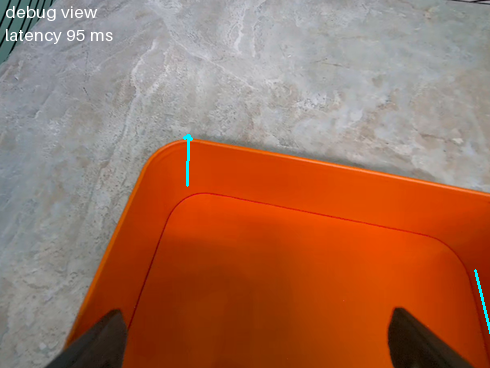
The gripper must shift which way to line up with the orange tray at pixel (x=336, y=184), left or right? right
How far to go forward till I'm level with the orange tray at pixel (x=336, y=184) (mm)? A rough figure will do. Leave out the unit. 58
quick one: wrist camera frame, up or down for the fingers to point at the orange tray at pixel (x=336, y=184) up
